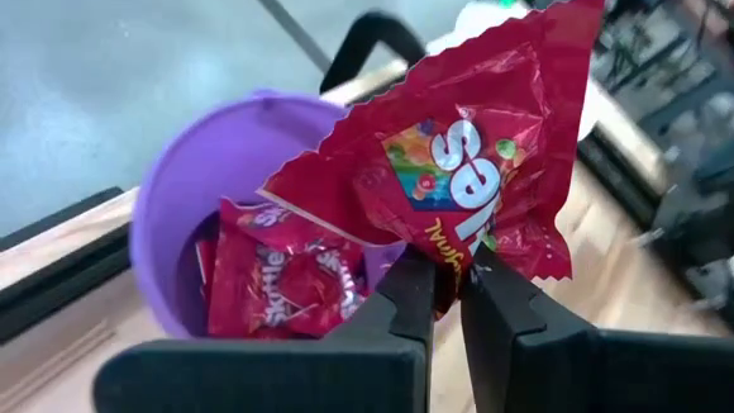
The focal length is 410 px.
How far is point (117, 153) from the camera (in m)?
1.07
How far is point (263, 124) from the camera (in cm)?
22.2
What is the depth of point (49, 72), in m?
1.08
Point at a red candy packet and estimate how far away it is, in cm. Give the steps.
Location: (287, 293)
Edges: (216, 267), (355, 282)
Apparent size = √((355 − 216)² + (282 − 267)²) = 140 px
Actual size ≈ 8.5 cm
Depth = focal length × actual size / apparent size = 410 × 8.5 / 140 = 24.9 cm
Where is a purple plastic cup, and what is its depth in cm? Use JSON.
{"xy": [234, 147], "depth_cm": 22.0}
